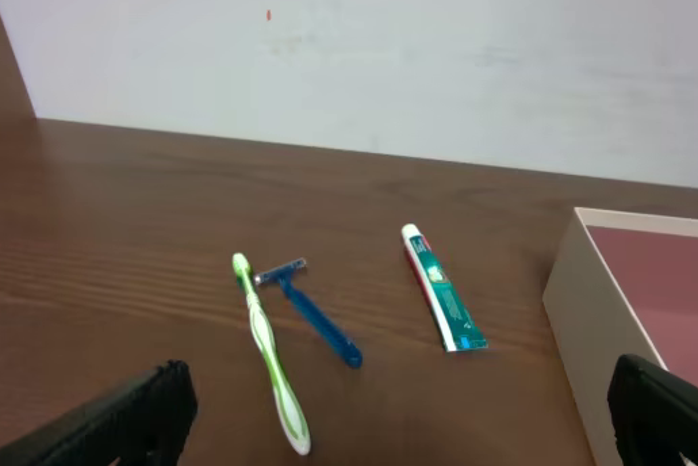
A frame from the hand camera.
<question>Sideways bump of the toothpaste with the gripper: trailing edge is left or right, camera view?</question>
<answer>left</answer>
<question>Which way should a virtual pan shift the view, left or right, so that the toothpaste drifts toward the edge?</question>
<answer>left</answer>
